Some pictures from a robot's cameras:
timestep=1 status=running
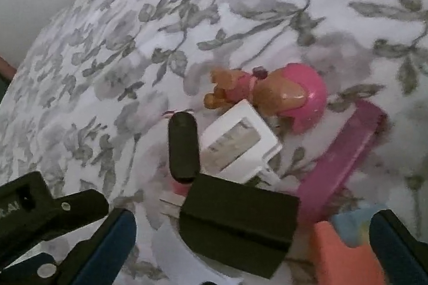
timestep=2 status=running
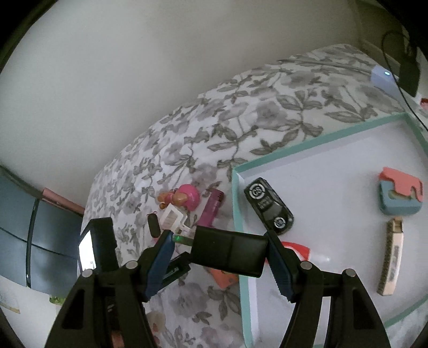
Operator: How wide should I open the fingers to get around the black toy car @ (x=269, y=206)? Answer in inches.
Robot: 1.2 inches
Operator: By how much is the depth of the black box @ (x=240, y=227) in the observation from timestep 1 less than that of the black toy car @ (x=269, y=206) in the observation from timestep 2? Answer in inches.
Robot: 2.1 inches
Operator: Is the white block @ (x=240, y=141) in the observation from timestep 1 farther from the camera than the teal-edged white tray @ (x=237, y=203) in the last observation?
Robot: no
